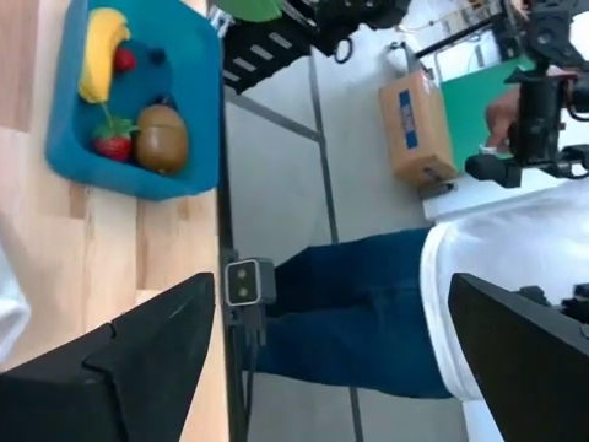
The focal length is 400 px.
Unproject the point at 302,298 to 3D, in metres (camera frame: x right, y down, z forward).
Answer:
(0.023, 0.221, 1.127)

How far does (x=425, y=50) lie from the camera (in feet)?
13.011

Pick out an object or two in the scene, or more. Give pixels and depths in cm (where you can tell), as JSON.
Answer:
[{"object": "black control rig", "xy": [554, 98]}, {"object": "person", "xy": [500, 279]}, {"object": "cardboard box", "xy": [415, 123], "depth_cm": 300.3}]

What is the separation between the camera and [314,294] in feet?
3.588

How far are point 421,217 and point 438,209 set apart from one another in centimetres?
16.0

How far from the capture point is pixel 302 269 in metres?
1.151

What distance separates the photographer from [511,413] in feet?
0.264

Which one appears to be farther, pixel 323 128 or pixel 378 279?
pixel 323 128

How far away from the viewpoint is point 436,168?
310.2 cm

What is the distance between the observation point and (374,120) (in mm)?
3090

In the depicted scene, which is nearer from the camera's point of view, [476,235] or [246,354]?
[246,354]

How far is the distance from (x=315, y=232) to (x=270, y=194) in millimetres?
372

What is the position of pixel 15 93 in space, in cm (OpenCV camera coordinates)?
(-21.6, -9.8, 31.0)

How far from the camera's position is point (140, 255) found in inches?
14.16

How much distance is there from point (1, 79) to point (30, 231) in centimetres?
11.9

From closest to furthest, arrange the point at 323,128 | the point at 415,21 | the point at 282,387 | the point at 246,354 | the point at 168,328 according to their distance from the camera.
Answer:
the point at 168,328 → the point at 246,354 → the point at 282,387 → the point at 323,128 → the point at 415,21

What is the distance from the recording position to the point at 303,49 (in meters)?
0.700

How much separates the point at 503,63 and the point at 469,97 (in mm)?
390
